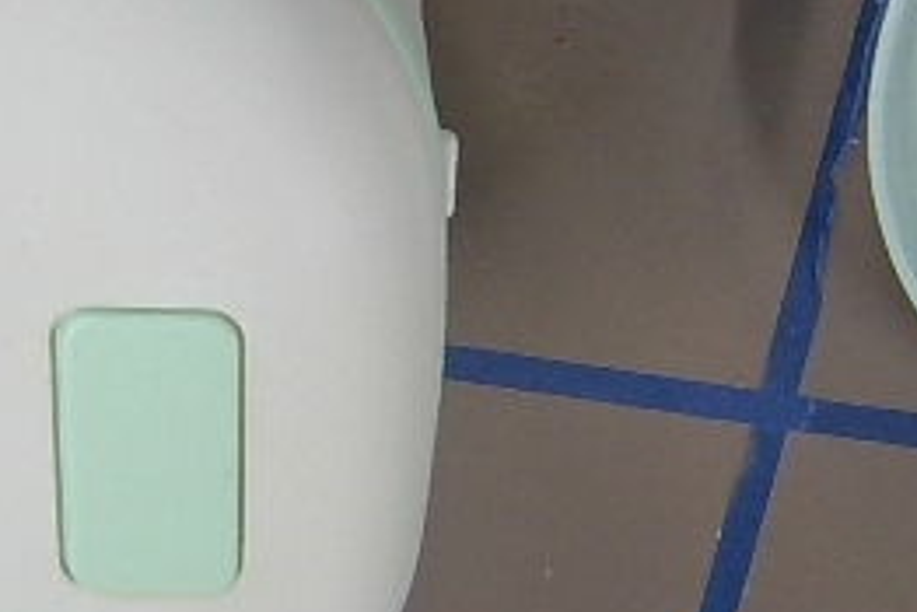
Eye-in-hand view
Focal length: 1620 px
(1) Does a 40 millimetres opening suffice to grasp the light green button across its width? Return a boolean.
Solution: true
